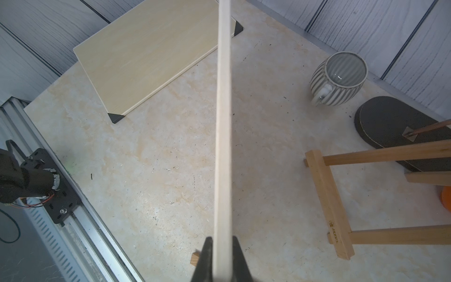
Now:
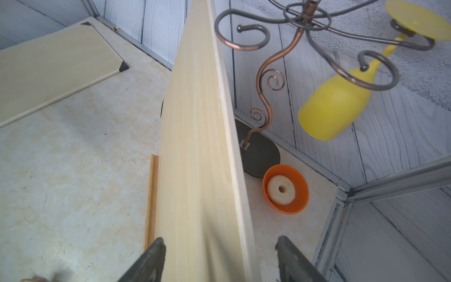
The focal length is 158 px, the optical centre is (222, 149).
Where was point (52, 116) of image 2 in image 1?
[178, 93]
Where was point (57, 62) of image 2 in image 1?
[168, 28]
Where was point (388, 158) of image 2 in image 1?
out of view
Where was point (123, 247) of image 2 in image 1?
[275, 237]
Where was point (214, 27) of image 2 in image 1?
out of view
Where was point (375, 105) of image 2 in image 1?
out of view
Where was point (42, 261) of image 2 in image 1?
[205, 237]
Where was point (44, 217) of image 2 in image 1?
[197, 197]
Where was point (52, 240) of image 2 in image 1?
[209, 219]
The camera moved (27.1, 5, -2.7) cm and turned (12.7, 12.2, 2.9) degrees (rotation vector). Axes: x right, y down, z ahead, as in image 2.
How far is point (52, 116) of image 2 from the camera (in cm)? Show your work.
Match in image 1: (178, 93)
Lens distortion: small
Without the rotation = (178, 93) rotated by (-12.7, -12.2, -2.9) degrees = (140, 130)
Parallax in x = 140 - 52 = 88 px
Pixels from centre = 140 - 222 = -82 px
Depth = (focal length * move right - pixels from centre * move ahead) / parallax = (158 * 27.1 - (-82) * (-2.7)) / 88 = (4281.8 - 221.4) / 88 = 4060.4 / 88 = 46.1 cm
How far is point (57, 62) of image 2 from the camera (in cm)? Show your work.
Match in image 1: (168, 28)
Lens distortion: small, but non-square pixels can throw off triangulation
Depth ≈ 53.9 cm
